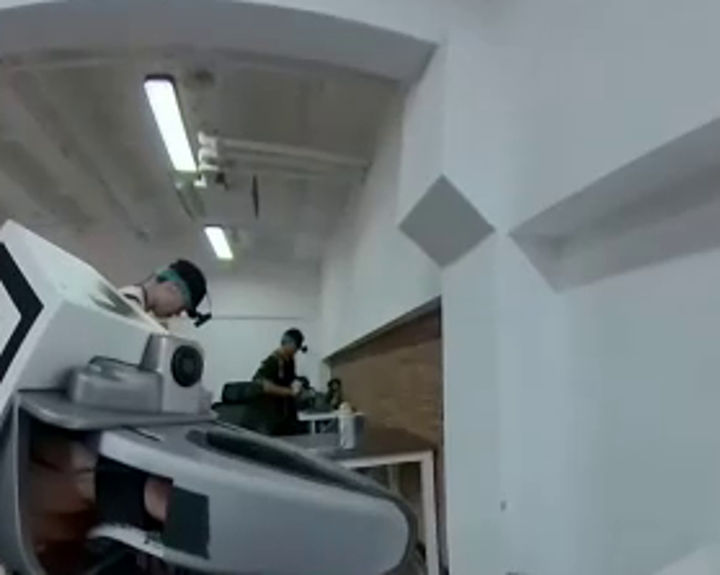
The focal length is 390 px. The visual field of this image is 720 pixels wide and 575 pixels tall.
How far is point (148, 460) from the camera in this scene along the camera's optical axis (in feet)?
0.35

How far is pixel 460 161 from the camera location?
1105mm

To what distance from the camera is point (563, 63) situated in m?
0.87

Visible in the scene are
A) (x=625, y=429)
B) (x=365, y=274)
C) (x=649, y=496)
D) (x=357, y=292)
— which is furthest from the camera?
(x=357, y=292)

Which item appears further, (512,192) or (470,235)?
(470,235)

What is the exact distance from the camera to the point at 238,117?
366.4 cm

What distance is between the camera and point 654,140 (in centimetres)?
57.1

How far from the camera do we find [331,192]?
196.69 inches

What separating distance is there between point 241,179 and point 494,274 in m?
3.85

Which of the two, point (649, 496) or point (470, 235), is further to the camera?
point (470, 235)

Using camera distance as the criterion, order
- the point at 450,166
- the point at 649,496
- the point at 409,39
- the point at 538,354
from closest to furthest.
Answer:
the point at 649,496 → the point at 538,354 → the point at 450,166 → the point at 409,39

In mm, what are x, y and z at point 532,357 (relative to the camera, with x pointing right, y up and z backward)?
(469, -183, -989)

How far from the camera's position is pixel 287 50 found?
4.858 feet

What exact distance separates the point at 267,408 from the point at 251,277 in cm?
330.4

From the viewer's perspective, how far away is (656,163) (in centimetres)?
60.2

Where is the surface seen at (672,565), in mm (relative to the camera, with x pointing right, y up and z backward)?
(493, -458, -390)

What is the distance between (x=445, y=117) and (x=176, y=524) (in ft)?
4.00

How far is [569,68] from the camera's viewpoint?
846 mm

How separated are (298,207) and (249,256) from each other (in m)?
1.70

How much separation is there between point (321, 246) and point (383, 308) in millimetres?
3970

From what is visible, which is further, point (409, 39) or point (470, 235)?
point (409, 39)

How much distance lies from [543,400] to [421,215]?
2.362 feet

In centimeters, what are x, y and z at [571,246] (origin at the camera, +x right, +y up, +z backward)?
(57.6, 14.0, -99.5)
